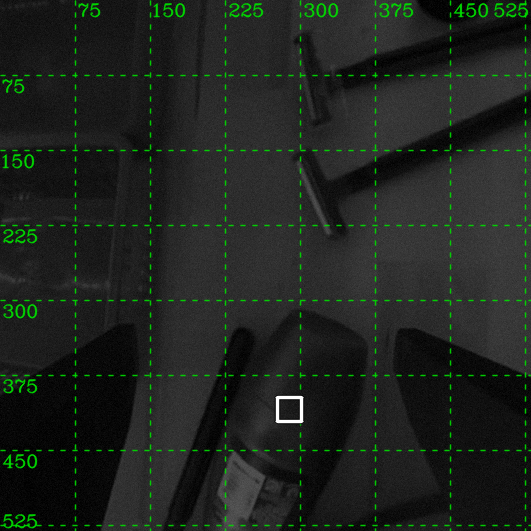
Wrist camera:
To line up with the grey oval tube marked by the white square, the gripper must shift right.
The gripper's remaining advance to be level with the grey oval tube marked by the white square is 5 cm.
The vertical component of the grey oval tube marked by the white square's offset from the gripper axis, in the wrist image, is 5 cm down.
